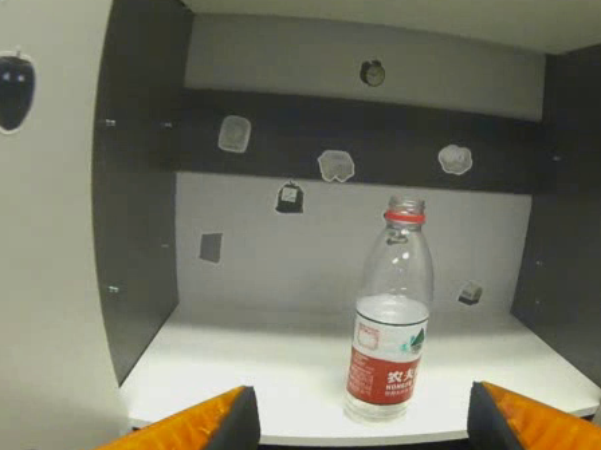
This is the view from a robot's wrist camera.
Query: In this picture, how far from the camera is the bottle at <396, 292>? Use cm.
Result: 31.4 centimetres, roughly.
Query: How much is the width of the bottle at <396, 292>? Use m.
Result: roughly 0.057 metres
